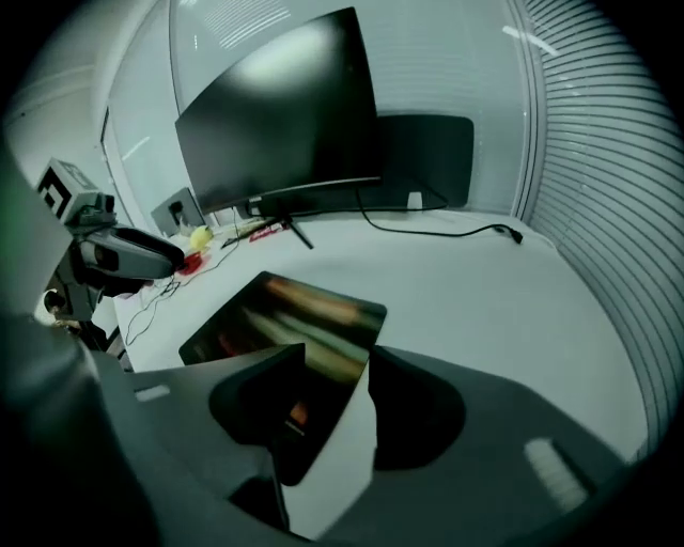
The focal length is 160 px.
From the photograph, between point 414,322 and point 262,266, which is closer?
point 414,322

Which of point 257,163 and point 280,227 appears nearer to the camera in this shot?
point 257,163

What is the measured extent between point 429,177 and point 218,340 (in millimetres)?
513

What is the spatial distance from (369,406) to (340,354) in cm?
5.5

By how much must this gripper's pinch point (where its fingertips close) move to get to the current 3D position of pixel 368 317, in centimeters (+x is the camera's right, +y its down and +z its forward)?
(3.7, 0.0, 6.9)

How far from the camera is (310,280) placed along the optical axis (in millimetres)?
247

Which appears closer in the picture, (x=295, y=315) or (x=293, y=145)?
(x=295, y=315)

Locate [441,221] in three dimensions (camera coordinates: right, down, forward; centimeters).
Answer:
(24.0, -11.7, 34.1)

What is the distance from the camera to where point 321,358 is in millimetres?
146

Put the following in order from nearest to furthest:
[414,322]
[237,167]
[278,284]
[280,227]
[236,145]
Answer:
[414,322]
[278,284]
[236,145]
[237,167]
[280,227]

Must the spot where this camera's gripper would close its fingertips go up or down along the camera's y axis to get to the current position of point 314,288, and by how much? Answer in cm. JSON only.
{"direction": "up", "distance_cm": 2.7}

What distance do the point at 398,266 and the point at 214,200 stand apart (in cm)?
54.5

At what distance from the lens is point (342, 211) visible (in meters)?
0.462

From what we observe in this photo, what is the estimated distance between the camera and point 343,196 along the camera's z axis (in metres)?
0.424

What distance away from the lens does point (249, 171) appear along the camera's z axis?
31.1 centimetres

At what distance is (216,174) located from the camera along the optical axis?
33.7 centimetres

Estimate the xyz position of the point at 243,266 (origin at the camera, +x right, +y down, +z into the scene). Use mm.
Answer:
(-211, -9, 316)

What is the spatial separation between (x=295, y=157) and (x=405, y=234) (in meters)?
0.267

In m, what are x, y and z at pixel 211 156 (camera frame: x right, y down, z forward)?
(-0.347, -0.305, 0.306)

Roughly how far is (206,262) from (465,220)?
688 mm

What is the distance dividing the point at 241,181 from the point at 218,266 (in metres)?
0.218

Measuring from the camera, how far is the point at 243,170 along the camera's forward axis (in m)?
0.313

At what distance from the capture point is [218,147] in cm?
28.7

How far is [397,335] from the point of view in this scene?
0.509ft

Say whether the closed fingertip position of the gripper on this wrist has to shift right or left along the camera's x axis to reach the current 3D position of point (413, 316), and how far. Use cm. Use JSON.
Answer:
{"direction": "right", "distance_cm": 8.8}

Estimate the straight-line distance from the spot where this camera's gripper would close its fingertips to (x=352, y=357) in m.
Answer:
0.050

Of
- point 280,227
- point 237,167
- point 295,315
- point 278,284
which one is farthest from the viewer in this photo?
point 280,227
